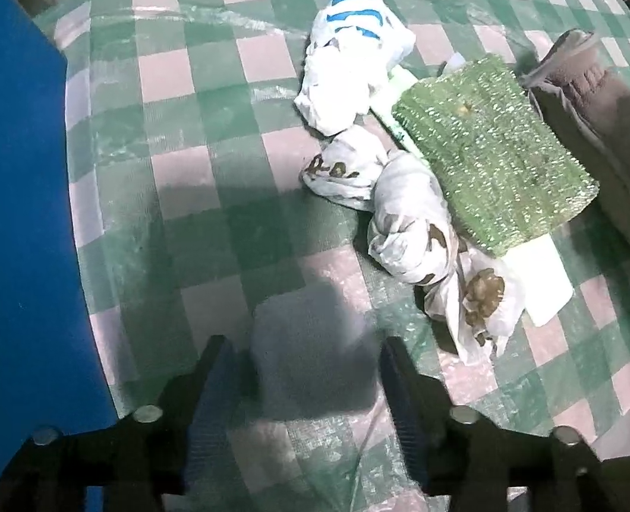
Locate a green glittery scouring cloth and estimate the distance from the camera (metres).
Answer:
(490, 152), 0.162 metres

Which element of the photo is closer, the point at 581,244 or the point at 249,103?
the point at 249,103

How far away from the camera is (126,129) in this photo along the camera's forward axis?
6.58 inches

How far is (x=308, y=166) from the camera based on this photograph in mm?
178

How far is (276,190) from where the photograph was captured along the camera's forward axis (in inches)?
7.19

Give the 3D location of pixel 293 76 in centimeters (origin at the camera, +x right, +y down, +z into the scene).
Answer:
(-1.2, -10.5, 19.4)

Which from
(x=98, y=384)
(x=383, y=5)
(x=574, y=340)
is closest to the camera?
(x=98, y=384)

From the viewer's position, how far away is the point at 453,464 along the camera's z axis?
65 millimetres

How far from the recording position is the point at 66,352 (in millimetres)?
123

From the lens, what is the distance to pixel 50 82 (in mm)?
144

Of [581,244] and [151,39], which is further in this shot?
[581,244]

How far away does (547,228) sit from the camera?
155 mm

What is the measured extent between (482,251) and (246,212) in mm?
115

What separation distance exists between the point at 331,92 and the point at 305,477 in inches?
7.46

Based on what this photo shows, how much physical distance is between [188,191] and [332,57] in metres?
0.099

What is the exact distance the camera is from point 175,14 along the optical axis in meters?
0.181

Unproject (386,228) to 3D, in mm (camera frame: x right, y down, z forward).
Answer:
(31, -12, 155)

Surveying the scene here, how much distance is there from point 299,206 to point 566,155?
14.6 centimetres

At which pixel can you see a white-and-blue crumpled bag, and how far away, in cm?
(354,51), 16.1 cm
